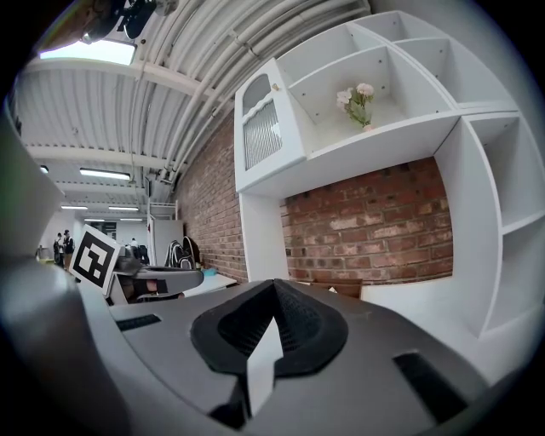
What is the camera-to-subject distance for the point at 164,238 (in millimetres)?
1733

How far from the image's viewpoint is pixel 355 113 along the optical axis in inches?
12.95

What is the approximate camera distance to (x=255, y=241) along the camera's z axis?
1.613ft

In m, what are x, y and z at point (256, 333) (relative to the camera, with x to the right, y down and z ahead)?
(-0.012, 0.089, 0.078)

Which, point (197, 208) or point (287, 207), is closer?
point (287, 207)

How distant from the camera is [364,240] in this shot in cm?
45.9

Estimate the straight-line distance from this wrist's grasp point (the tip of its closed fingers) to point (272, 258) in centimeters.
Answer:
45.9

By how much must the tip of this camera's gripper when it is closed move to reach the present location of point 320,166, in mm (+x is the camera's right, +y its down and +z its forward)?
(146, -200, 241)

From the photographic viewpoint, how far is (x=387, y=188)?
0.404 m

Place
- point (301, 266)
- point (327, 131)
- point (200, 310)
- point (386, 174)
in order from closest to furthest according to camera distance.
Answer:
1. point (200, 310)
2. point (386, 174)
3. point (327, 131)
4. point (301, 266)

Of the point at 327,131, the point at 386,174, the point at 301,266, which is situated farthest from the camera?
the point at 301,266

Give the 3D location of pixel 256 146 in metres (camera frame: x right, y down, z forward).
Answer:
(-0.059, -0.254, 0.430)

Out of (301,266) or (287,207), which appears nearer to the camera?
(301,266)

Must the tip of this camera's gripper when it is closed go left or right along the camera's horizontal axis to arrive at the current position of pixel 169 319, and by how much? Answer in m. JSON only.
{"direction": "left", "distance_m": 0.043}

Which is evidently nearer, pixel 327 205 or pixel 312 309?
pixel 312 309

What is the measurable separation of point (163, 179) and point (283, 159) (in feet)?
10.801

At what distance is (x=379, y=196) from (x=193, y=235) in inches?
83.90

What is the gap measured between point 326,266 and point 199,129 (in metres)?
2.078

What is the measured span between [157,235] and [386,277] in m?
2.634

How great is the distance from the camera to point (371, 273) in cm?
42.9

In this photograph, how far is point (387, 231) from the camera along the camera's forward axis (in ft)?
1.325

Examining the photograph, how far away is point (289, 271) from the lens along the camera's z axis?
0.687 meters

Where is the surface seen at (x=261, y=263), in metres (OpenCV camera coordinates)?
(-0.044, 0.187, 0.498)

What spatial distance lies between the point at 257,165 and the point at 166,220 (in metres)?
2.248

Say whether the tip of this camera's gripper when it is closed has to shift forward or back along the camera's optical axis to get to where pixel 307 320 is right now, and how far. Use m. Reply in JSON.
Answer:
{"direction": "back", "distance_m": 0.043}

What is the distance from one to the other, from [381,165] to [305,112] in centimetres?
35.9

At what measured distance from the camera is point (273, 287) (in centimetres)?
10.1
